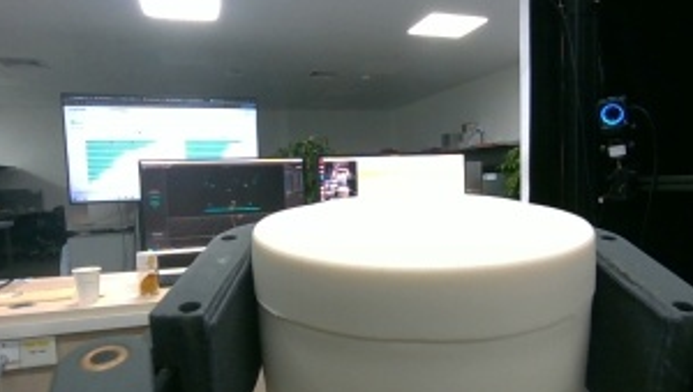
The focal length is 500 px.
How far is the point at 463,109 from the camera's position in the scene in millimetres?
5532

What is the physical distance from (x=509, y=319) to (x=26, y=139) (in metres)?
6.167

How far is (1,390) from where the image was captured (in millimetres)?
1226

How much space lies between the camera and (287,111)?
603.2cm

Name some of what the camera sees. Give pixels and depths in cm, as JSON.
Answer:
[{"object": "lid", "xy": [421, 317], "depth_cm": 6.0}]

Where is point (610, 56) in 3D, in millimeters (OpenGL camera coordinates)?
(624, 330, -1164)

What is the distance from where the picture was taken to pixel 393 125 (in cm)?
640.8

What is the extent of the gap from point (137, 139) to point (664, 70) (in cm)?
344.8

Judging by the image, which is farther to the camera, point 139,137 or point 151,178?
point 139,137

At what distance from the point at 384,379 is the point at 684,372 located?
43mm

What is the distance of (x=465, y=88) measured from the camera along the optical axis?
550.7 centimetres

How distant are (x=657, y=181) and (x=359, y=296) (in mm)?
1230

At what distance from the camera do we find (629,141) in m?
1.115

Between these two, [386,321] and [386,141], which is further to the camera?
[386,141]

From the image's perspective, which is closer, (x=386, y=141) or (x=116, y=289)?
(x=116, y=289)

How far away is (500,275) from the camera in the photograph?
0.060 meters

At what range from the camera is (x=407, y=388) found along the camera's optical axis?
0.201 feet

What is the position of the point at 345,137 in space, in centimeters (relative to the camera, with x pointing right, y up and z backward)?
(-0.6, 71.2, -618.6)
